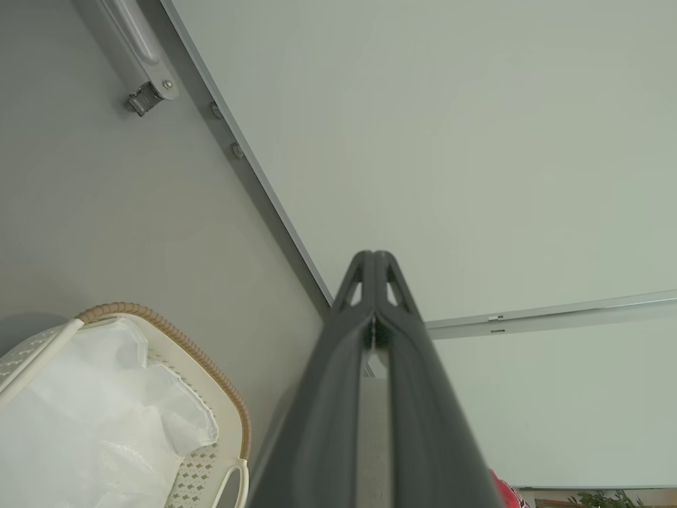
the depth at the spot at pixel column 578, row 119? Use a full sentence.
The range from the camera to the spot at pixel column 578, row 119 is 53.7 centimeters.
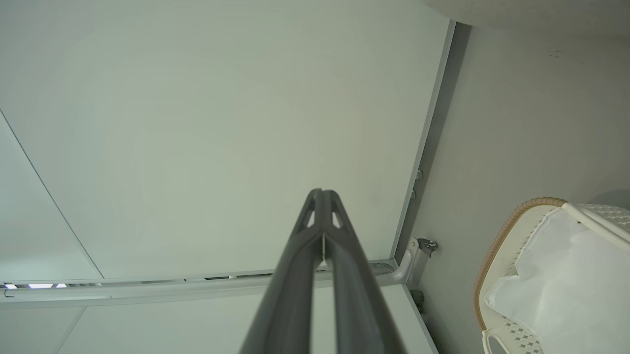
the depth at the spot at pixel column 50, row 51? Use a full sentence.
The range from the camera to the spot at pixel column 50, row 51 is 53.2 centimeters.
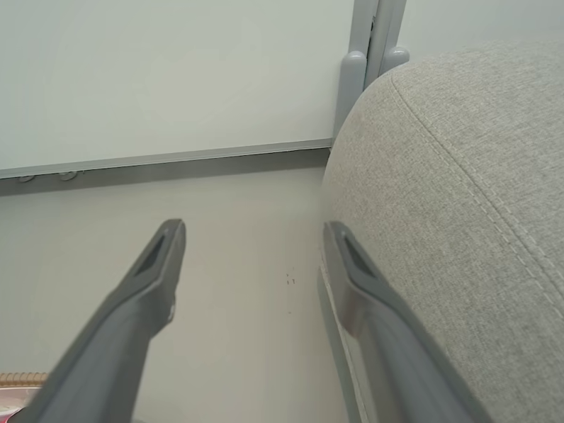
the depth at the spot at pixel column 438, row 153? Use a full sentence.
The range from the camera to the spot at pixel column 438, row 153 is 22.7 centimeters.
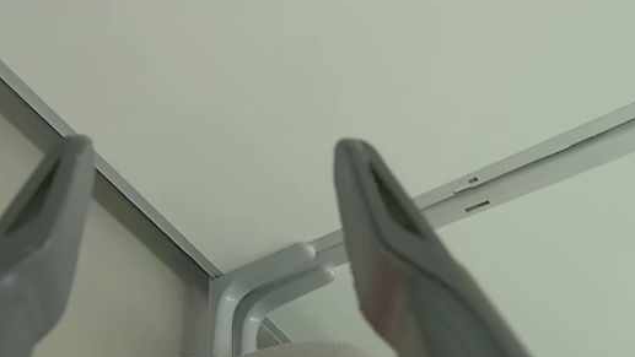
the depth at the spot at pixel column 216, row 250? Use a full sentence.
The range from the camera to the spot at pixel column 216, row 250 is 94.8 centimeters.
